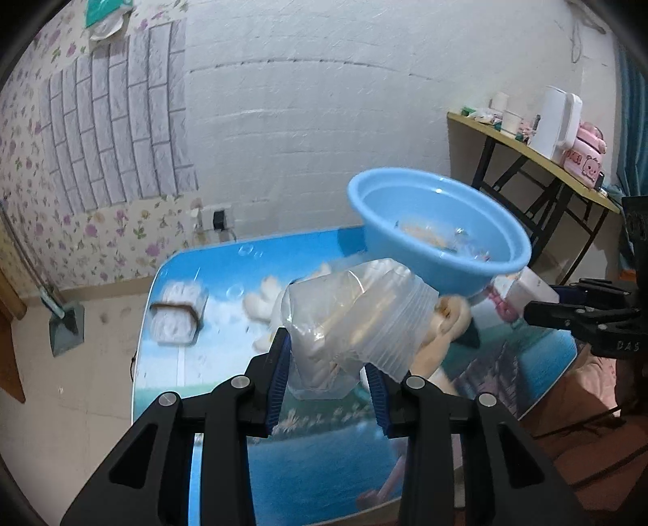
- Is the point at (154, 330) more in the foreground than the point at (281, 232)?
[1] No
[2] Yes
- [2] Yes
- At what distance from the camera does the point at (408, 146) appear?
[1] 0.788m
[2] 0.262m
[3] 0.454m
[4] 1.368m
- [1] 0.788m
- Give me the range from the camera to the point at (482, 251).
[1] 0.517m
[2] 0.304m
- [2] 0.304m
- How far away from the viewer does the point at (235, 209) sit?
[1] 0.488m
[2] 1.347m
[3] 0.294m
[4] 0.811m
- [4] 0.811m
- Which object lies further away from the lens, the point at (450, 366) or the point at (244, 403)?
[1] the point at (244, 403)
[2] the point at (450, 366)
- [2] the point at (450, 366)
